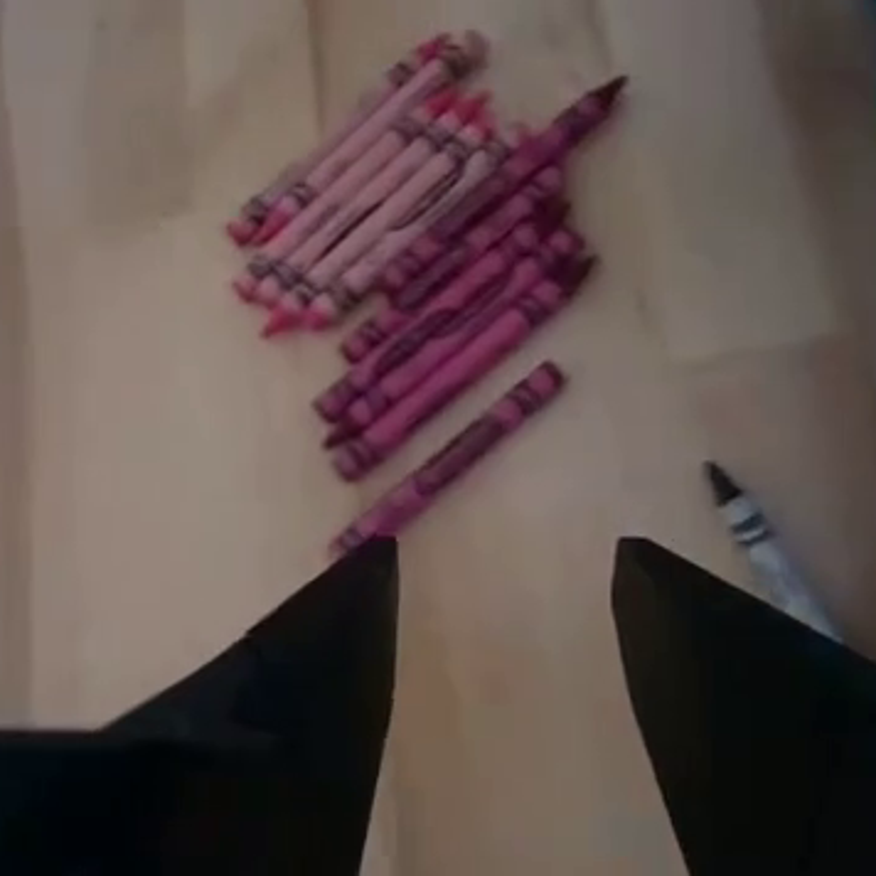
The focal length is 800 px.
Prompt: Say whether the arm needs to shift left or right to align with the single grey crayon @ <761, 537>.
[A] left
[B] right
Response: [B] right

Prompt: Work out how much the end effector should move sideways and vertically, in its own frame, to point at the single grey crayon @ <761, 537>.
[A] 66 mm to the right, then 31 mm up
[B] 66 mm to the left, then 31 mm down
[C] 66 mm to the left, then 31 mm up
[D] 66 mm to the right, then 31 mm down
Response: [D] 66 mm to the right, then 31 mm down

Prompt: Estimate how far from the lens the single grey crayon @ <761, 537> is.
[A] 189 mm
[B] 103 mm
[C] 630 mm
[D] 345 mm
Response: [A] 189 mm

